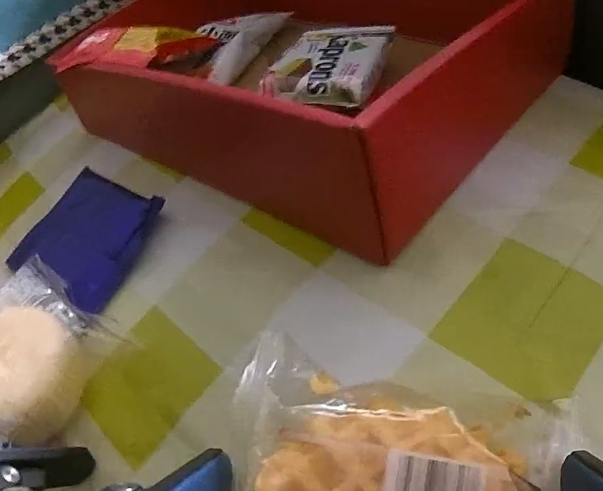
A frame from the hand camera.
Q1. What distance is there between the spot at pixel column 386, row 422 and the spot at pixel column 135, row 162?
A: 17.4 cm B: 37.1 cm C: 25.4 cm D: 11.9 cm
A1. C

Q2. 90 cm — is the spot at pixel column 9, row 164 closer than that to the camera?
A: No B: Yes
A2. B

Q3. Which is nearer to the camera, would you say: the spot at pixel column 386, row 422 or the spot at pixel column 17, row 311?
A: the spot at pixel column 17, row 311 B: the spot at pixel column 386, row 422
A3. B

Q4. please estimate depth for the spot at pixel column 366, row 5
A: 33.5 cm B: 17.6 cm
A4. A

